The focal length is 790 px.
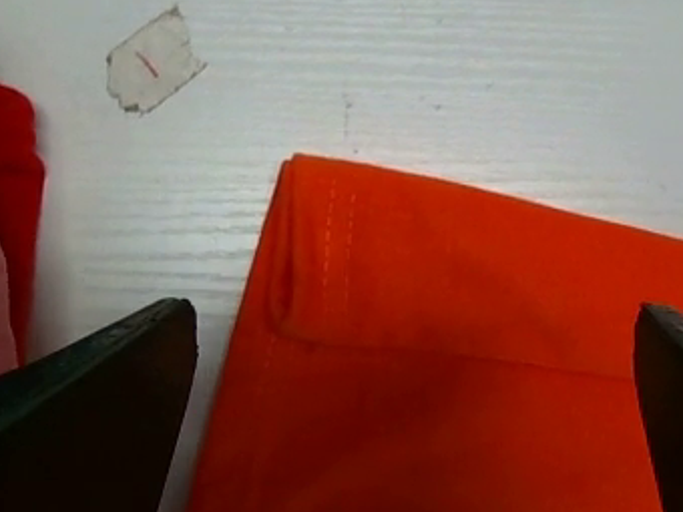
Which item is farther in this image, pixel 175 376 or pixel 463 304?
pixel 463 304

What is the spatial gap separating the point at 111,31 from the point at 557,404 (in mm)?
166

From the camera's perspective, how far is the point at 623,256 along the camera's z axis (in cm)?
22.8

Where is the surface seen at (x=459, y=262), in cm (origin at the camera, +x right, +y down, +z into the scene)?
(3.4, 0.2, 22.7)

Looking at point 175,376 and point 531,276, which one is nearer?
point 175,376

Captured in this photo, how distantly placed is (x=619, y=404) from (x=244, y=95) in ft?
0.464

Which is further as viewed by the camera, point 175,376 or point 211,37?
point 211,37

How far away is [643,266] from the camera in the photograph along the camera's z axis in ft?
0.749

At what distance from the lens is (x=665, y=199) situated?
0.231 metres

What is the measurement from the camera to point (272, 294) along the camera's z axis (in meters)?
0.224

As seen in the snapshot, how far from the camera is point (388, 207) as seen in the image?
0.742 ft

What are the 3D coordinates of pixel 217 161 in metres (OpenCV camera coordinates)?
(-0.034, -0.027, 0.227)

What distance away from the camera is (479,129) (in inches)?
9.05

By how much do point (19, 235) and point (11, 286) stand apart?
0.014 metres

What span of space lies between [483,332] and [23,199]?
13.0 cm

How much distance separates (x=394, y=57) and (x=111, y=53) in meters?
0.080

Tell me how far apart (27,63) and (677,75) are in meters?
0.190

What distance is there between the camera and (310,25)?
0.230 metres

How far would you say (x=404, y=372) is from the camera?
225mm

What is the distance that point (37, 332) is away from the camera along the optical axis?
223mm

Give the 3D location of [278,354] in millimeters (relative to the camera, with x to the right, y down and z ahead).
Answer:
(-17, 27, 224)
